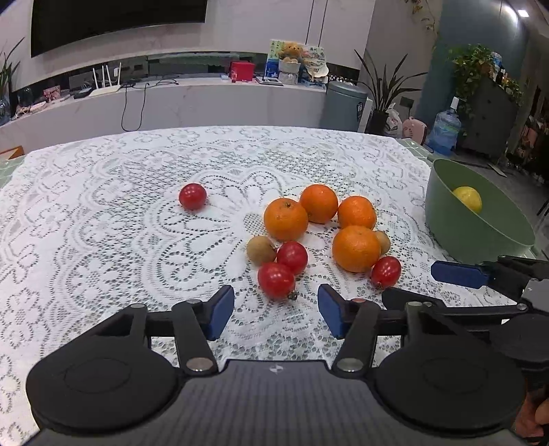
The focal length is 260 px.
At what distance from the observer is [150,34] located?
1114 millimetres

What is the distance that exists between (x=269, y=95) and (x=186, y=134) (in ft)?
3.845

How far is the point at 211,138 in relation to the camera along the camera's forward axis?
436mm

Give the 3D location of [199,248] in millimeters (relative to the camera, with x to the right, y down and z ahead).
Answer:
(-75, 19, 243)

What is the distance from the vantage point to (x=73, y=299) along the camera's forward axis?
17.2 cm

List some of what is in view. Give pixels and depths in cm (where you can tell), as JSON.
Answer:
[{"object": "lace tablecloth", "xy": [103, 222]}, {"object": "red tomato", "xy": [276, 279], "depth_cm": 20.1}]

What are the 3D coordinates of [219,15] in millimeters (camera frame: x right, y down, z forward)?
(-361, -1350, 1167)

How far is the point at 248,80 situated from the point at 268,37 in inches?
14.40

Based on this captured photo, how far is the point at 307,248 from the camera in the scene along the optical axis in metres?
0.265

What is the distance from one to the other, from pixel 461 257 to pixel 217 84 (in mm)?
1464

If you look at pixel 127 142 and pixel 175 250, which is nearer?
pixel 175 250

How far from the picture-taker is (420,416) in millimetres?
38

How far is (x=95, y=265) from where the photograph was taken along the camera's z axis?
20.4 centimetres

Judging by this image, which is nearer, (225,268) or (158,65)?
(225,268)

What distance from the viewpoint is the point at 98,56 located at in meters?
1.071

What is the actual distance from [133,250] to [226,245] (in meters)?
0.096

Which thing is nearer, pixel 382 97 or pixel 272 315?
pixel 272 315

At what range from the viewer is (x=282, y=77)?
149.7 centimetres
